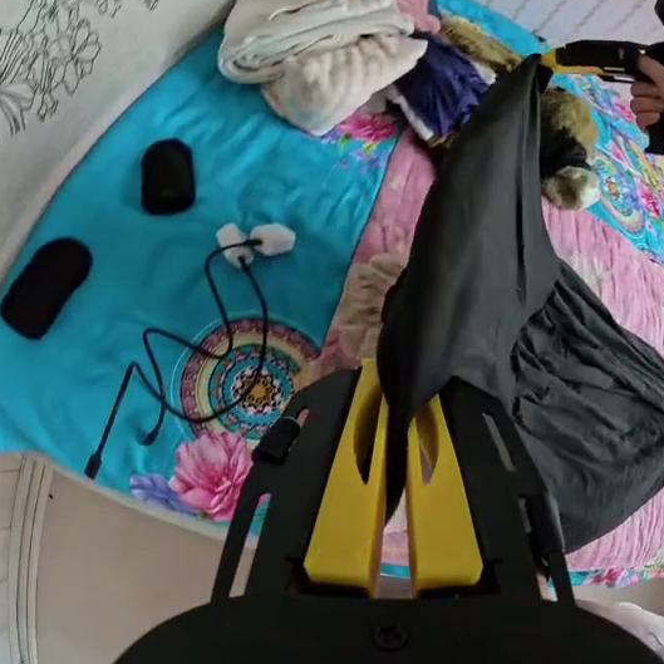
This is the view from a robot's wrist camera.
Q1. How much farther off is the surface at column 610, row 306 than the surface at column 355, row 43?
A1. 11.3 cm

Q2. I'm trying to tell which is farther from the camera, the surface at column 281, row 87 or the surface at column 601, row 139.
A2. the surface at column 601, row 139

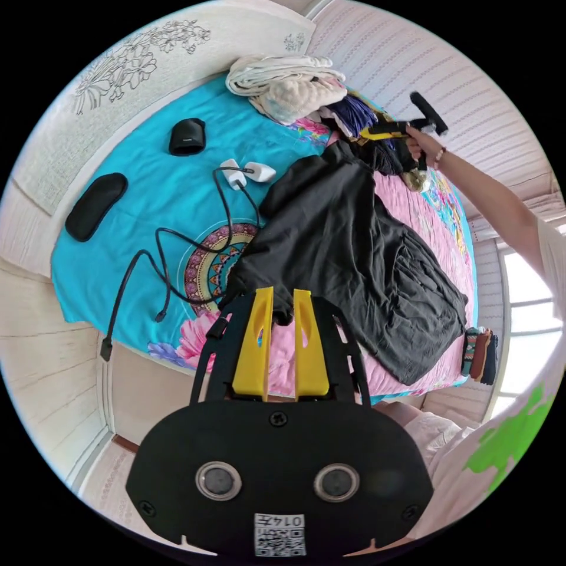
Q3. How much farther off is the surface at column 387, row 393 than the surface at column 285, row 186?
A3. 10.3 cm

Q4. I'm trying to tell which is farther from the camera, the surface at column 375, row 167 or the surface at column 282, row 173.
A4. the surface at column 375, row 167

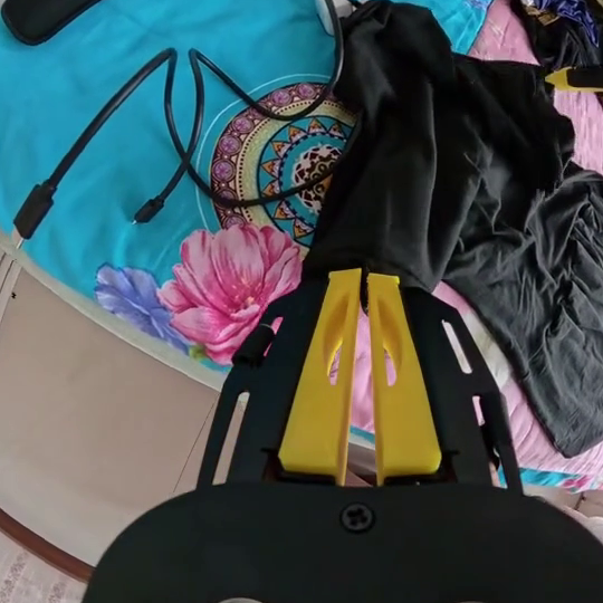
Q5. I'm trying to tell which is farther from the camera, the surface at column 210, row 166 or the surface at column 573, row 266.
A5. the surface at column 573, row 266

